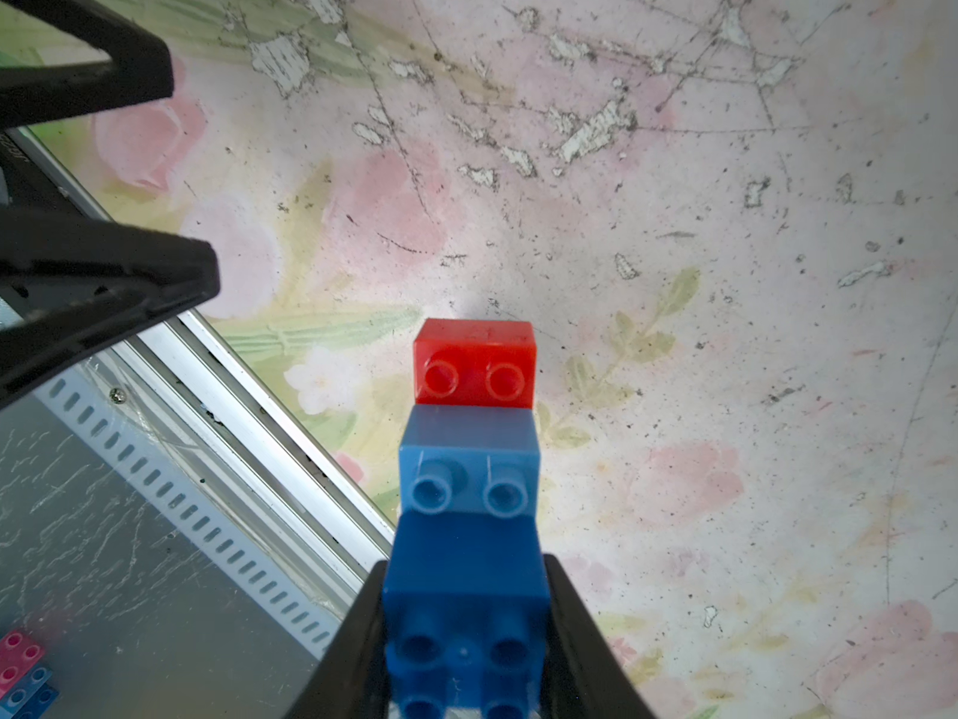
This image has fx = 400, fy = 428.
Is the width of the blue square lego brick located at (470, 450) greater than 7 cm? No.
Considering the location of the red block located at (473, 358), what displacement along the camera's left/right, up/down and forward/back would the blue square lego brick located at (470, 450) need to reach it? 0.1 cm right; 1.9 cm up; 1.5 cm forward.
